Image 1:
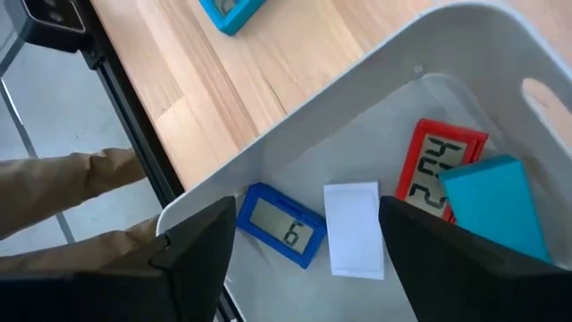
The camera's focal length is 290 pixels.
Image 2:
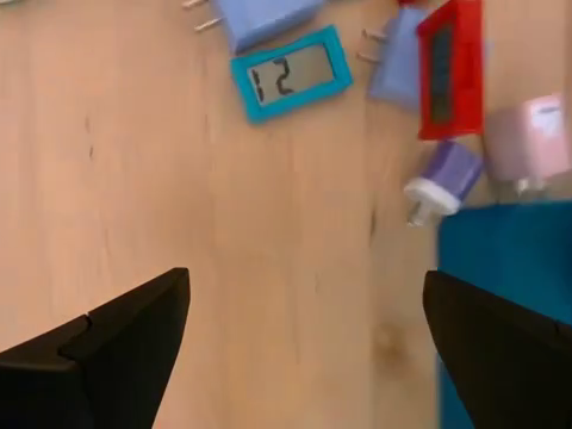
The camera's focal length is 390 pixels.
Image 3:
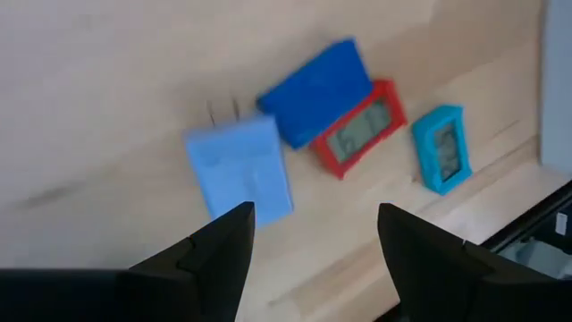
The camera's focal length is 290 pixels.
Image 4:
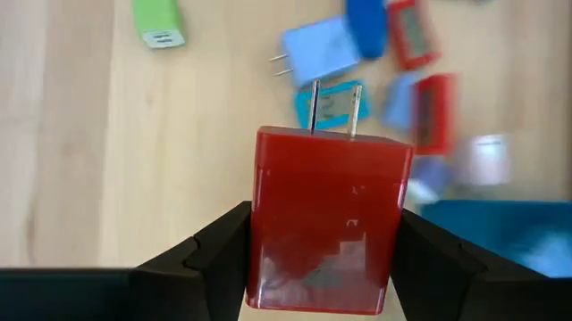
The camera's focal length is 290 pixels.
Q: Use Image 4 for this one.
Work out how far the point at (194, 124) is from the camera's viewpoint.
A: 246 millimeters.
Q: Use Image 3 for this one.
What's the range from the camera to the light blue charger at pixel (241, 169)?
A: 145 millimeters.
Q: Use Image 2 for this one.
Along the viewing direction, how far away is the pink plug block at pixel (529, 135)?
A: 217 millimeters.
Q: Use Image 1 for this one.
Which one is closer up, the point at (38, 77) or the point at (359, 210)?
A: The point at (359, 210).
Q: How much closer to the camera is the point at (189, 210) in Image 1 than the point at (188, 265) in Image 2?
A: 41 millimeters.
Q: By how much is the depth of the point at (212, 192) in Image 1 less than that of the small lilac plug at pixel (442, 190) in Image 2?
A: 44 millimeters.
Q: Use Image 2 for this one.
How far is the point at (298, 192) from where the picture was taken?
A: 231 millimeters.
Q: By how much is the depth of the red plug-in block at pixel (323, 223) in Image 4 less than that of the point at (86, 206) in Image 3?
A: 64 millimeters.
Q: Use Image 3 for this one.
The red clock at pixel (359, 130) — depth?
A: 185 millimeters.
